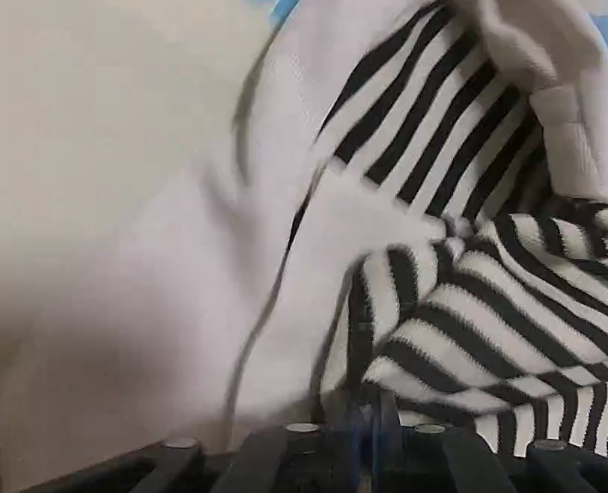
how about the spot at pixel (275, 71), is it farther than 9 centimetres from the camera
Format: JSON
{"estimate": true}

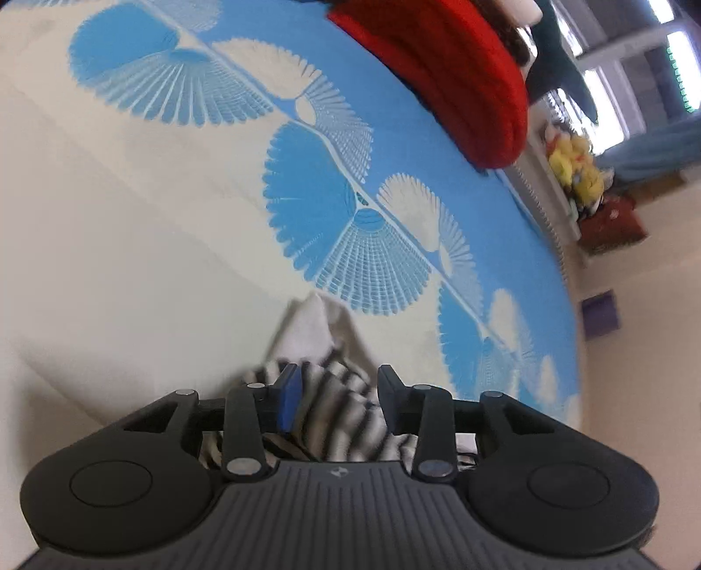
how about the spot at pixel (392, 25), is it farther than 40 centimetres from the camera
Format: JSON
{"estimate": true}

